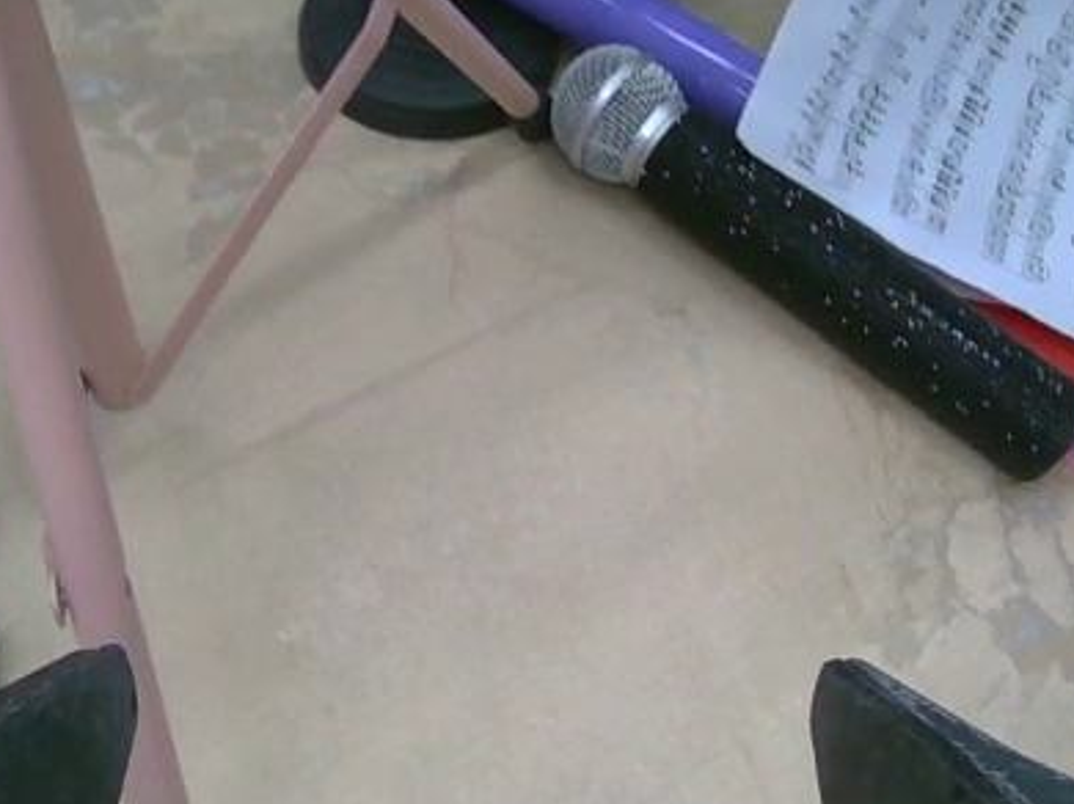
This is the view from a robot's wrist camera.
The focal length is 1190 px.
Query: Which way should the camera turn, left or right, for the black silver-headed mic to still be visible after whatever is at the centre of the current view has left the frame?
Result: Right.
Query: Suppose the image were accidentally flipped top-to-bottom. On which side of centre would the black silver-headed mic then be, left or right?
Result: Right.
